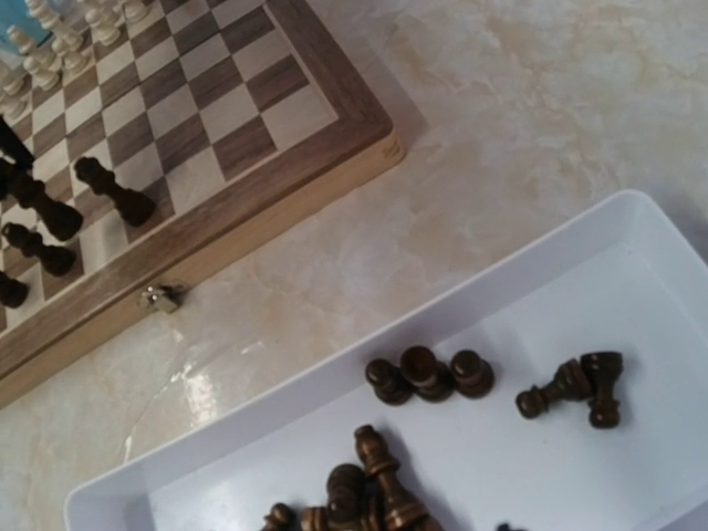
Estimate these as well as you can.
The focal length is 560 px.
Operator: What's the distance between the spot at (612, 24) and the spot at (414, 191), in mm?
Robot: 143 millimetres
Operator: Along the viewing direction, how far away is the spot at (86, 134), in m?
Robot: 0.337 metres
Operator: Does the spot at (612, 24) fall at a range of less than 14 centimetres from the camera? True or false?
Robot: false
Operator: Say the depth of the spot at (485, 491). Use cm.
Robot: 19.7 centimetres
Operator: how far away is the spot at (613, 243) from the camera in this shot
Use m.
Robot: 0.220 metres
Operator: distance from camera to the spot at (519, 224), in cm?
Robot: 24.2 centimetres
